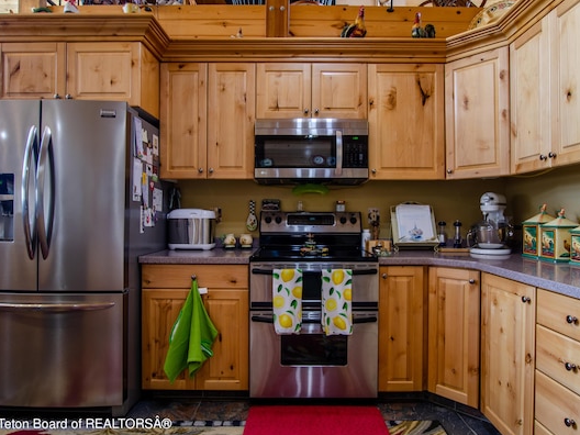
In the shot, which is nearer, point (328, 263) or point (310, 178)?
point (328, 263)

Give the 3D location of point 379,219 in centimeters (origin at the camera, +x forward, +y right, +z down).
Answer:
(263, 70, 1)

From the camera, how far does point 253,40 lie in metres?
2.32

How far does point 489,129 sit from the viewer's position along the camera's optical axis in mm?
2119

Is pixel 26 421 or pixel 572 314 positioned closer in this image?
pixel 572 314

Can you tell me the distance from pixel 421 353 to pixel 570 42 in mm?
1804

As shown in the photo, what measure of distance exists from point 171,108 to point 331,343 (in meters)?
1.89

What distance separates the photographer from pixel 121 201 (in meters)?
1.96

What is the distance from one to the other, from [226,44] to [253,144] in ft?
2.27

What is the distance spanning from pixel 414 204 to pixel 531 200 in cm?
77

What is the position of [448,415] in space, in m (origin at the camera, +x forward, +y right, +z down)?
(1.95, 0.92, 1.14)

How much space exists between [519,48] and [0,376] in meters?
3.51

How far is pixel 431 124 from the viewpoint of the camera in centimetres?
234

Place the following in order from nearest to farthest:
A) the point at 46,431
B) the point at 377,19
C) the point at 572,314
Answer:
the point at 572,314 < the point at 46,431 < the point at 377,19

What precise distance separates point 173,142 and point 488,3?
3560 millimetres

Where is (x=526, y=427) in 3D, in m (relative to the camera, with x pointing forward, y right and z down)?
(1.46, 1.03, 0.91)

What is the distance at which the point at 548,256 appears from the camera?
1805 millimetres

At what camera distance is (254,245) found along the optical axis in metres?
2.64

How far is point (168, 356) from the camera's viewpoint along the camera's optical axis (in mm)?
2034

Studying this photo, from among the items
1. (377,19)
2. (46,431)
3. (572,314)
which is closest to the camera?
(572,314)

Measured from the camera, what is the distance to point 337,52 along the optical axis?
2337mm

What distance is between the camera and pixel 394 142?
2352 millimetres
